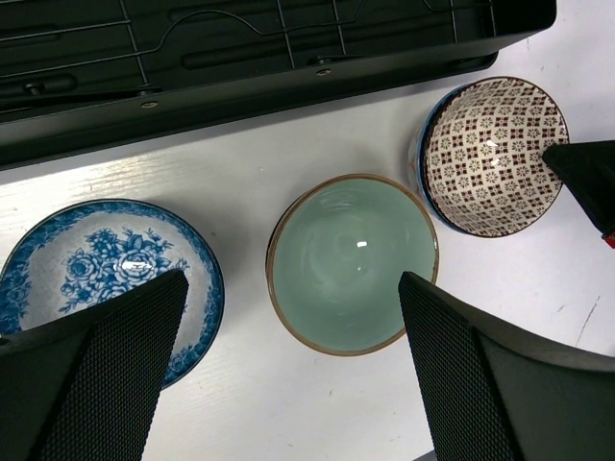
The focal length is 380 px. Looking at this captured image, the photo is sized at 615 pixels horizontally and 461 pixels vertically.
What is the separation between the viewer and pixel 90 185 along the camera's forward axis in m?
0.266

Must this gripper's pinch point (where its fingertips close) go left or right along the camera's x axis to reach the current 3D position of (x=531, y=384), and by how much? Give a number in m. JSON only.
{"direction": "right", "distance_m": 0.044}

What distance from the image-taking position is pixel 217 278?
23.0cm

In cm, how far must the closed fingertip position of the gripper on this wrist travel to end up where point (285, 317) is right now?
9.4

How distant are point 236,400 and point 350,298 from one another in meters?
0.133

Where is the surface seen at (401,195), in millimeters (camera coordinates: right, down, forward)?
(63, -25, 249)

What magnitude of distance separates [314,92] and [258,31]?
59 mm

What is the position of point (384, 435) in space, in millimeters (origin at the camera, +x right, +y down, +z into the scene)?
(77, 198, 365)

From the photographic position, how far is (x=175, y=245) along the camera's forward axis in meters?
0.252

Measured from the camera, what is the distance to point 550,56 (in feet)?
1.195

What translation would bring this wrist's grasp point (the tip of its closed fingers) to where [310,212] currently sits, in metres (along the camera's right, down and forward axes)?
(0.009, -0.031, 0.102)

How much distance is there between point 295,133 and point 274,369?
0.200 m

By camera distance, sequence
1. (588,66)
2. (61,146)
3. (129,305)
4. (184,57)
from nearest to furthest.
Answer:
(129,305) < (61,146) < (184,57) < (588,66)

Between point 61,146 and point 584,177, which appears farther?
point 584,177

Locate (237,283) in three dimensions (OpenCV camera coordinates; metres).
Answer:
(-0.055, 0.041, 0.305)

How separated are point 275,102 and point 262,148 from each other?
5.4cm

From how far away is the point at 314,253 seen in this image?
28.1 centimetres

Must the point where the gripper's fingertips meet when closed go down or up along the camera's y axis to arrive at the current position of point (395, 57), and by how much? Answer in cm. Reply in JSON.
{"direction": "up", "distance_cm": 12.2}

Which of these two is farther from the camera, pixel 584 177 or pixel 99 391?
pixel 584 177

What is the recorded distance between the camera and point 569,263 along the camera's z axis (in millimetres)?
405

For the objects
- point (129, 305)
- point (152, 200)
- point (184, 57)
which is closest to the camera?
point (129, 305)

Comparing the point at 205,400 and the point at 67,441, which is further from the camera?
the point at 205,400

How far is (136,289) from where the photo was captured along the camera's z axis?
118 millimetres

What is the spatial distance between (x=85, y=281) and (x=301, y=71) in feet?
0.627

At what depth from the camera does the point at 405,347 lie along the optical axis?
1.177ft

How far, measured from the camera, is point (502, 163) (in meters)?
0.304

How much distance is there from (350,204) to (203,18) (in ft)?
0.525
